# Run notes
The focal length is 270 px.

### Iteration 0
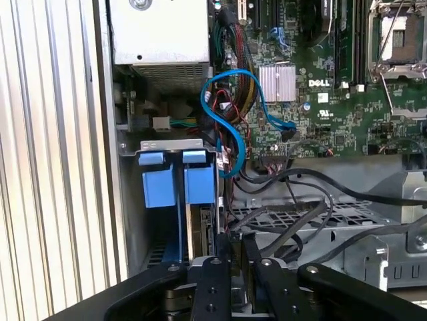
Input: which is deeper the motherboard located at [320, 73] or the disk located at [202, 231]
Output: The motherboard.
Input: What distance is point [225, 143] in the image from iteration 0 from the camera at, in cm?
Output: 27.6 cm.
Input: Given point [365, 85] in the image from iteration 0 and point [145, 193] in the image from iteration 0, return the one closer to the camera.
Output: Point [145, 193] in the image from iteration 0.

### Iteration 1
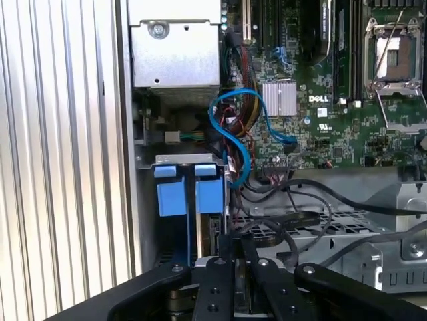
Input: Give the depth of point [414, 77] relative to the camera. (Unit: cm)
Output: 35.2 cm.
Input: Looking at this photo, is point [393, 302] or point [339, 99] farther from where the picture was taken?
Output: Point [339, 99].
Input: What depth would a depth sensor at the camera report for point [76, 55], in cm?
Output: 34.1 cm.
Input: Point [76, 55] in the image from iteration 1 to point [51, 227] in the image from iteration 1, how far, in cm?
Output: 23.0 cm.
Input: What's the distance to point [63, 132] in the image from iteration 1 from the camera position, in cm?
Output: 34.6 cm.
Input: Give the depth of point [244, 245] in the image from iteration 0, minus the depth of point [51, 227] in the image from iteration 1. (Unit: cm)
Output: -21.9 cm.
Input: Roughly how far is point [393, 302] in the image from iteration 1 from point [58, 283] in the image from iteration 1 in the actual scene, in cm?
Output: 40.4 cm.
